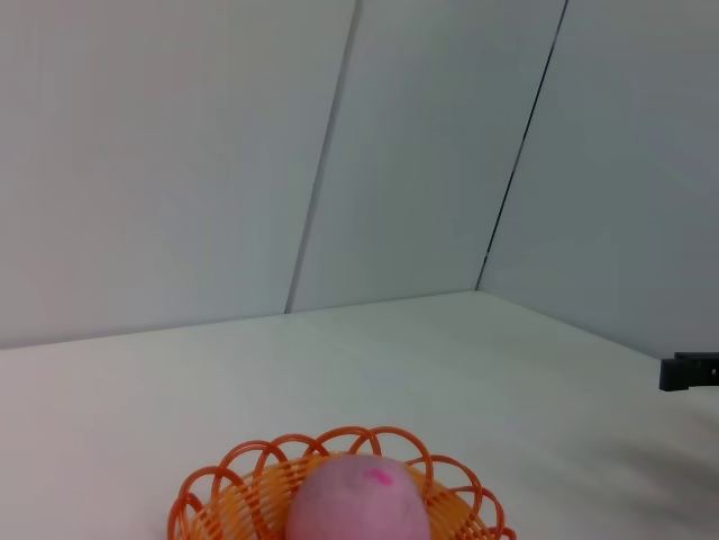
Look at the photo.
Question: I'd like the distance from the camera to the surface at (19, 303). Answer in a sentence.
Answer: The surface at (19, 303) lies at roughly 458 millimetres from the camera.

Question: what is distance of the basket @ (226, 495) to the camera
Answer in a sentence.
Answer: The depth of the basket @ (226, 495) is 313 millimetres.

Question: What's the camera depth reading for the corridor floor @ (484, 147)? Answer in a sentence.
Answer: I'd need a view that shows the corridor floor, and this one doesn't.

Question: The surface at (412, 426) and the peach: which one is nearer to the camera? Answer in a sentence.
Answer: Between the surface at (412, 426) and the peach, the one more in the foreground is the peach.

